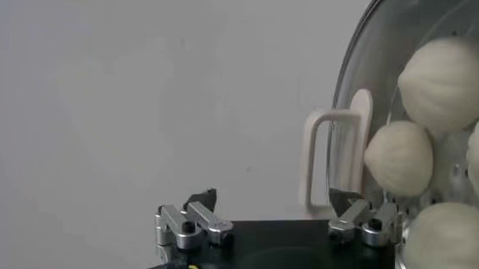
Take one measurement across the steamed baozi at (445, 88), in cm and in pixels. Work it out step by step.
True span ≈ 7.4 cm
Edge pixels: (445, 38), (445, 131)
Span in pixels = 131 − 38 = 93 px
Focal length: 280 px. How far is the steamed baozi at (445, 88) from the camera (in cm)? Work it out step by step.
Depth = focal length × true span ÷ span in pixels = 280 × 7.4 ÷ 93 = 22.3 cm
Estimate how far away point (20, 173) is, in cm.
51.3
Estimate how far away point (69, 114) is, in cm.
51.0
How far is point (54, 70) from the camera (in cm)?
50.5
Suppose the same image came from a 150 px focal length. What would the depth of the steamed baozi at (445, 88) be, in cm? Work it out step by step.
Depth = focal length × true span ÷ span in pixels = 150 × 7.4 ÷ 93 = 11.9 cm
